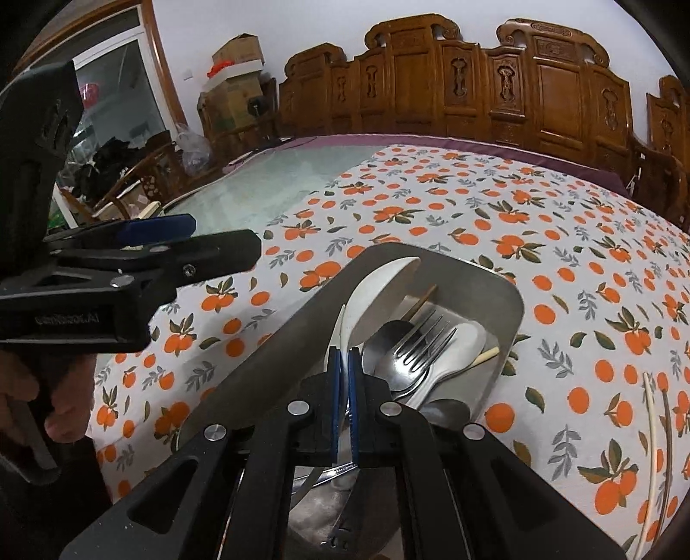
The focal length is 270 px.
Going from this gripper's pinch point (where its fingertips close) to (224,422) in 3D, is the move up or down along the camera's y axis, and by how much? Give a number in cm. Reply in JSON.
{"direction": "down", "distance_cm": 4.8}

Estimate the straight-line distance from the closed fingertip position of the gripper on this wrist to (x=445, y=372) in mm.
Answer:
71

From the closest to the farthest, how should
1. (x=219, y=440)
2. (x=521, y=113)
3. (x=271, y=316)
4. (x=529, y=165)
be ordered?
(x=219, y=440)
(x=271, y=316)
(x=529, y=165)
(x=521, y=113)

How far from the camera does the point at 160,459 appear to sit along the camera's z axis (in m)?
0.15

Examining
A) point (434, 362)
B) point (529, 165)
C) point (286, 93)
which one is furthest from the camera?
point (286, 93)

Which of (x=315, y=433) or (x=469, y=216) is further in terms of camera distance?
(x=469, y=216)

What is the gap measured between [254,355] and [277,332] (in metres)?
0.02

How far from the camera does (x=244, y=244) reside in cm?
10.8

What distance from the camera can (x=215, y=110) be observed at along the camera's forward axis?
4.816 feet

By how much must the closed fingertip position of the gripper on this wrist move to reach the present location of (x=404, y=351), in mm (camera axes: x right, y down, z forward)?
(38, 2, 33)

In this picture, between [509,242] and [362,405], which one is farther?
[509,242]

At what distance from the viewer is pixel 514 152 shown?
0.75 m

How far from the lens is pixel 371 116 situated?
3.971ft

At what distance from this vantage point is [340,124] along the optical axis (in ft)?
4.46

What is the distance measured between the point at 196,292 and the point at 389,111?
4.309 ft

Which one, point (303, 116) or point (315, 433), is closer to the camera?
point (315, 433)

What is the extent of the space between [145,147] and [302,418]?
4.323 ft

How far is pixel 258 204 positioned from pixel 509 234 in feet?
1.43

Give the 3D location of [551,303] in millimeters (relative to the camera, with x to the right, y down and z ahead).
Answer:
(186, 11, 184)

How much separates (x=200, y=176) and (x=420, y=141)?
56.63 inches

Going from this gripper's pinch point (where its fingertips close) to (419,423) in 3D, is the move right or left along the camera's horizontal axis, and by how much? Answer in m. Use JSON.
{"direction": "right", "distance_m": 0.022}

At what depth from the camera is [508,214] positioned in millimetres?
290

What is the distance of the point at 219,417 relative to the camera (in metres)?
0.14

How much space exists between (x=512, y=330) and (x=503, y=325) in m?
0.02

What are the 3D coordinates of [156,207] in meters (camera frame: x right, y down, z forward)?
(-0.484, -0.216, 0.541)

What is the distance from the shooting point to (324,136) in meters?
1.43

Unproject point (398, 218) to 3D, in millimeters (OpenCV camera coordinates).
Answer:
(70, -93, 326)
